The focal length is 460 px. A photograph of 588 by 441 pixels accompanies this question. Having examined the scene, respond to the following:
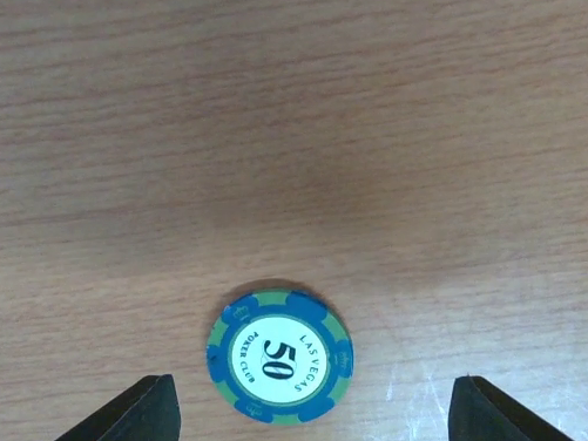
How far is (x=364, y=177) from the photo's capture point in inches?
4.39

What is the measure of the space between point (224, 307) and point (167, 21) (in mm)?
72

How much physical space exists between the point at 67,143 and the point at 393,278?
3.54 inches

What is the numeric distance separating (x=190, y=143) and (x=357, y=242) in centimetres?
4.8

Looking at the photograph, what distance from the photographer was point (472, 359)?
118 millimetres

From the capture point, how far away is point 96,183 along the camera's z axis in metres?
0.12

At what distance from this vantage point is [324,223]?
11.5cm

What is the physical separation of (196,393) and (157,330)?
22mm

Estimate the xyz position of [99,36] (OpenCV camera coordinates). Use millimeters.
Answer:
(-46, -44, 112)

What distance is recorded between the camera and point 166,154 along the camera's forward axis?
11.6 centimetres

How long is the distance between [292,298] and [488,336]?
5.2 cm

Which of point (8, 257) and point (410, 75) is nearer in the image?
point (410, 75)

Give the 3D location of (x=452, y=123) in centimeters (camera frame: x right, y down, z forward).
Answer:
(3.7, -2.3, 10.6)

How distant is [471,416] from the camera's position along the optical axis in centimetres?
8.0

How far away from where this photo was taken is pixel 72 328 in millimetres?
131

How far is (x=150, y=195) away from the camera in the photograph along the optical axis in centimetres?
11.9

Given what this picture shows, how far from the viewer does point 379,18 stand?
0.10 metres

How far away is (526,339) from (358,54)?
8.3 centimetres

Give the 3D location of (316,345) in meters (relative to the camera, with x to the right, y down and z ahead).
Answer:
(0.006, 0.033, 0.120)
